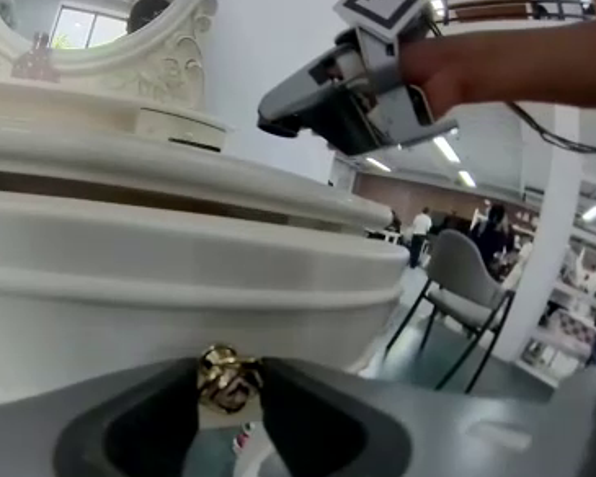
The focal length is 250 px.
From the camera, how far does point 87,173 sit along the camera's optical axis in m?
0.109

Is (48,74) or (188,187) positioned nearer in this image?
(188,187)

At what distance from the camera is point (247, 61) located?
56.9 cm

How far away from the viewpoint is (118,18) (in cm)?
32.4

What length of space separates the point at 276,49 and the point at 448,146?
4.596m

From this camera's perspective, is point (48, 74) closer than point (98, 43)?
Yes

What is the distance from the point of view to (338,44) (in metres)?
0.200

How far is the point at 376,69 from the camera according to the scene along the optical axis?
0.612 ft

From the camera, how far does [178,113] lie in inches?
14.27

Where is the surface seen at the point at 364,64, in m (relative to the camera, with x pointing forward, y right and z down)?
(0.189, 0.063, -0.143)

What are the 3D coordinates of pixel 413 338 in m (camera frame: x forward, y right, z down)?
(1.873, 0.927, 0.761)

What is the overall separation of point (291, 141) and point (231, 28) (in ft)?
1.213

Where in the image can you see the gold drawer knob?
(224,376)

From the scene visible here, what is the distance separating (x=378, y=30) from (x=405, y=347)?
1.948m

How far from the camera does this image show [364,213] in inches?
11.46

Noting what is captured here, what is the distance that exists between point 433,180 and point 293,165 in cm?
560.9

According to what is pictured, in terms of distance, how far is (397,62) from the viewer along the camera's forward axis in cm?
18.3

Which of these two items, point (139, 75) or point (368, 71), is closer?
point (368, 71)
